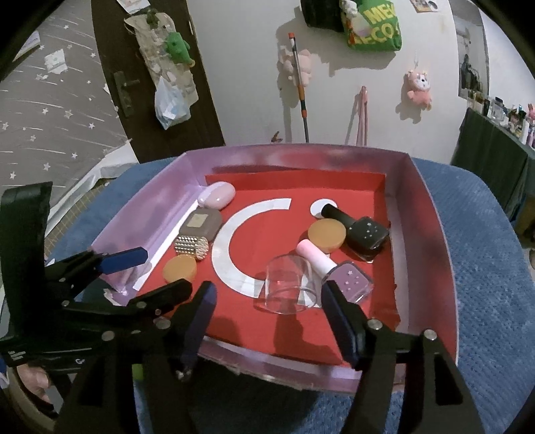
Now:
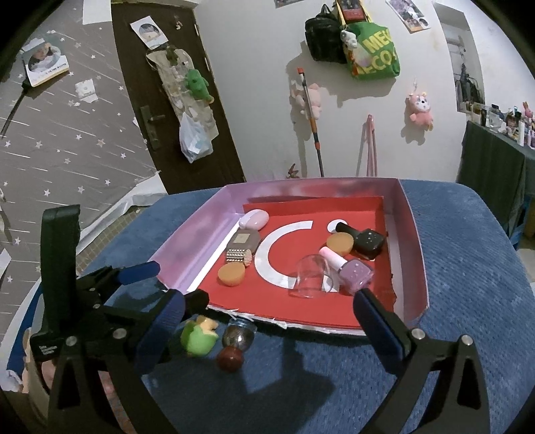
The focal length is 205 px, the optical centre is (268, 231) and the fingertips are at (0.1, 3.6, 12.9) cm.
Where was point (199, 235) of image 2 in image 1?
[155, 213]
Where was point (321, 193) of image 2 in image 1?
[304, 164]
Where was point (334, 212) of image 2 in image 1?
[320, 189]
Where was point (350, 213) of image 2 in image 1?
[341, 192]
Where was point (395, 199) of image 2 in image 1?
[401, 178]
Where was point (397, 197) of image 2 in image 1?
[404, 176]
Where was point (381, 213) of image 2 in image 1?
[381, 196]
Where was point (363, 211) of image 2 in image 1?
[359, 191]
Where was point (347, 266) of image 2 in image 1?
[336, 273]
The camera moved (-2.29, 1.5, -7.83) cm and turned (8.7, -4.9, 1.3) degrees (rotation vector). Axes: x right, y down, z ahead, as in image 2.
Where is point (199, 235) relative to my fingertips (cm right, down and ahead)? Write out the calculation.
Match in image 1: (155, 213)
Lens distortion: too large to triangulate
Depth by eye ≈ 34.0 cm
Right of the camera ≈ -11.9 cm
Down from the camera ≈ 0.6 cm
From the fingertips = (right, down, depth) − fingertips = (-11.9, 0.6, 34.0) − (0.1, 3.6, 12.9) = (-12.0, -3.0, 21.1) cm
If I closed now, would that point be between the fingertips? no
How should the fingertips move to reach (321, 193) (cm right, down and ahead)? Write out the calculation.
Match in image 1: (304, 164)
Lens distortion: small
Without the rotation = (304, 164) rotated by (-8.7, 4.9, -1.3) degrees = (320, 195)
Shift in y = 195 − 193 = 2 px, too small to triangulate
Depth by eye ≈ 33.0 cm
Right of the camera ≈ 8.9 cm
Down from the camera ≈ -6.4 cm
From the fingertips = (right, down, depth) − fingertips = (8.9, -6.4, 33.0) − (0.1, 3.6, 12.9) = (8.8, -10.0, 20.1) cm
If I closed now, would that point be between the fingertips? no
